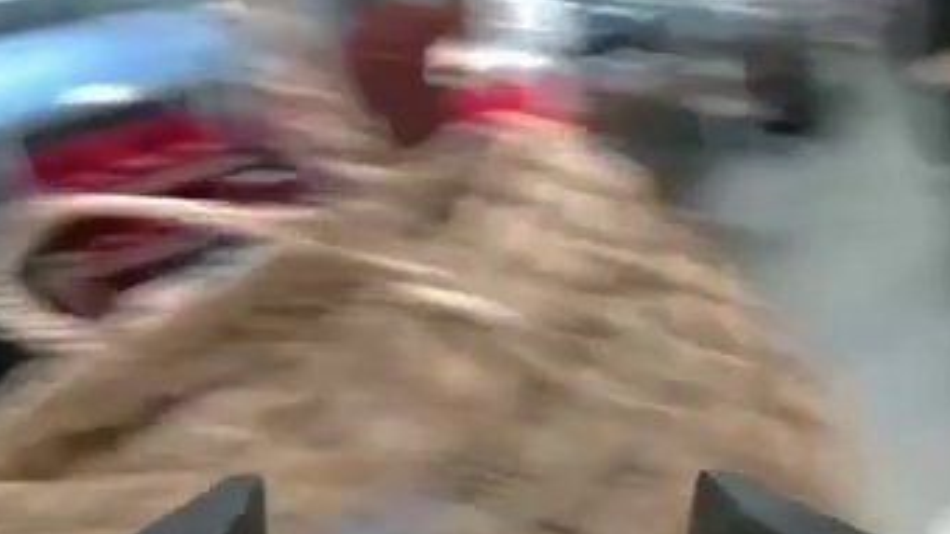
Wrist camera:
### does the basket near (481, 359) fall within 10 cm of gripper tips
Yes

